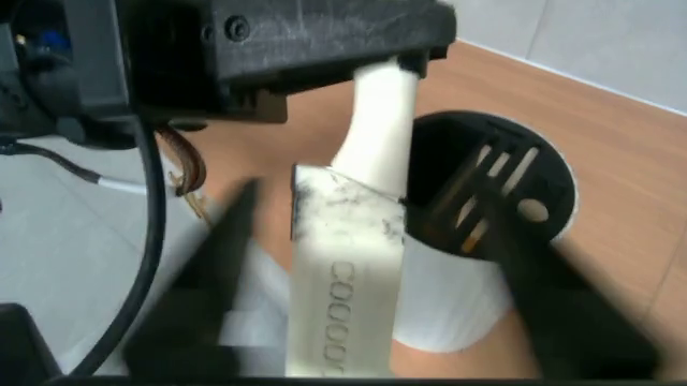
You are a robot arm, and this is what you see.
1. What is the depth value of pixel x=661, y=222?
It's about 17.7 inches away.
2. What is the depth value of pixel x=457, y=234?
It's about 9.5 inches away.
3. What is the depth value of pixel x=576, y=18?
It's about 21.4 inches away.
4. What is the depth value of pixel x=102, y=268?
It's about 44.4 inches away.
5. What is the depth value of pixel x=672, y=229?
It's about 17.5 inches away.
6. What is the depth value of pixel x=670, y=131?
It's about 21.2 inches away.
